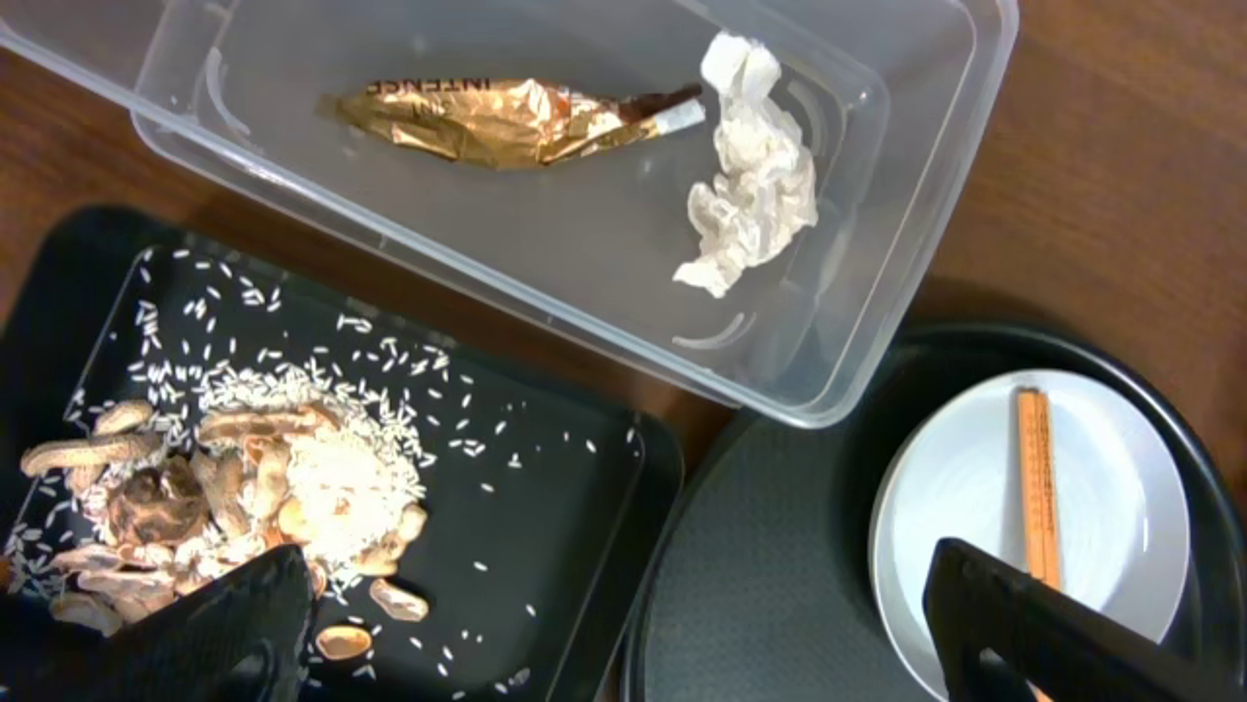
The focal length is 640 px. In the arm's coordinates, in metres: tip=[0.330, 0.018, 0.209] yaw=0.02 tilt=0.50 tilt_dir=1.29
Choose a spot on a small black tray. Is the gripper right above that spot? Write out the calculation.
Small black tray: pixel (566, 525)
Spot straight below the gripper: (552, 430)
Error right in the image ~ 0.007 m
Error up in the image ~ -0.047 m
Image right, in the arm's axes = (cos(yaw), sin(yaw)) = (cos(0.02), sin(0.02)) = (1.000, 0.020)
Image up, in the arm's axes = (-sin(yaw), cos(yaw)) = (-0.020, 1.000)
Move = error right * image right + error up * image up = 0.007 * (1.000, 0.020) + (-0.047) * (-0.020, 1.000) = (0.008, -0.047) m
Goal = tip + move = (0.330, 0.018) + (0.008, -0.047) = (0.338, -0.029) m
Length of the move = sqrt(0.008**2 + (-0.047)**2) = 0.048 m
Lined up (within 0.02 m)? 0.048 >= 0.02, so no
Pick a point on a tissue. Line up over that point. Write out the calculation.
Tissue: pixel (755, 207)
Spot straight below the gripper: (552, 430)
Error right in the image ~ 0.086 m
Error up in the image ~ 0.101 m
Image right, in the arm's axes = (cos(yaw), sin(yaw)) = (cos(0.02), sin(0.02)) = (1.000, 0.020)
Image up, in the arm's axes = (-sin(yaw), cos(yaw)) = (-0.020, 1.000)
Move = error right * image right + error up * image up = 0.086 * (1.000, 0.020) + 0.101 * (-0.020, 1.000) = (0.084, 0.103) m
Goal = tip + move = (0.330, 0.018) + (0.084, 0.103) = (0.414, 0.121) m
Length of the move = sqrt(0.084**2 + 0.103**2) = 0.133 m
Lined up before moving (within 0.02 m)? 0.133 >= 0.02, so no
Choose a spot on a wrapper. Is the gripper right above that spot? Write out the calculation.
Wrapper: pixel (491, 123)
Spot straight below the gripper: (552, 430)
Error right in the image ~ -0.029 m
Error up in the image ~ 0.139 m
Image right, in the arm's axes = (cos(yaw), sin(yaw)) = (cos(0.02), sin(0.02)) = (1.000, 0.020)
Image up, in the arm's axes = (-sin(yaw), cos(yaw)) = (-0.020, 1.000)
Move = error right * image right + error up * image up = -0.029 * (1.000, 0.020) + 0.139 * (-0.020, 1.000) = (-0.032, 0.138) m
Goal = tip + move = (0.330, 0.018) + (-0.032, 0.138) = (0.298, 0.156) m
Length of the move = sqrt((-0.032)**2 + 0.138**2) = 0.142 m
Lined up (within 0.02 m)? 0.142 >= 0.02, so no
